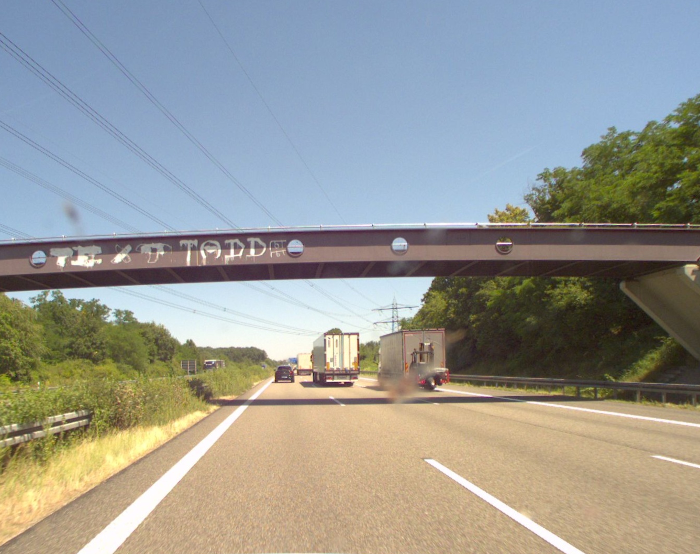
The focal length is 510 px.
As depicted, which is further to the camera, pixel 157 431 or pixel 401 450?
pixel 157 431

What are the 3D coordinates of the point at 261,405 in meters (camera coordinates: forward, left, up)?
(20.03, 3.67, -5.15)

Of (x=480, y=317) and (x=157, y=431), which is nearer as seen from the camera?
(x=157, y=431)

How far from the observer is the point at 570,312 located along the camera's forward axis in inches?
1357

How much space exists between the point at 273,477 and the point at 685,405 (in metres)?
17.1

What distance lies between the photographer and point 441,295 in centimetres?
6485

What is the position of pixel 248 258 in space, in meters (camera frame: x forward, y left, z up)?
(19.48, 3.99, 0.69)

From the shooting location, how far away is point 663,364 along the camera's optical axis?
86.0ft

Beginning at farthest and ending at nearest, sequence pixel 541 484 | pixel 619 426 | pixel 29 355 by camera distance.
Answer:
pixel 29 355
pixel 619 426
pixel 541 484

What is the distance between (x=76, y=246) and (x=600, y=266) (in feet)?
69.2

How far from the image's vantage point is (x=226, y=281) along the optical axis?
2263cm

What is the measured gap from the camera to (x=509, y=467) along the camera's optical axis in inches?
299

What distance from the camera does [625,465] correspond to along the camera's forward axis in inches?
308

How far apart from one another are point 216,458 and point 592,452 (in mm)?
6452

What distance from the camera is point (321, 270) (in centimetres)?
2134

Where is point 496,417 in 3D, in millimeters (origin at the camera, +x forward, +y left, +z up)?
(14949, -4136, -4042)

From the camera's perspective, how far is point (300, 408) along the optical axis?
1857 cm

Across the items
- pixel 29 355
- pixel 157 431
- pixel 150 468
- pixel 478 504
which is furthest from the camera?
pixel 29 355

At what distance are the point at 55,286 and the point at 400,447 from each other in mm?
18743

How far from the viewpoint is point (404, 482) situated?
6.40 metres

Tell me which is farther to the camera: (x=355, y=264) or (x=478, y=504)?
(x=355, y=264)

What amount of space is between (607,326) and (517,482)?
29.8 meters

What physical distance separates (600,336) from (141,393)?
107 ft
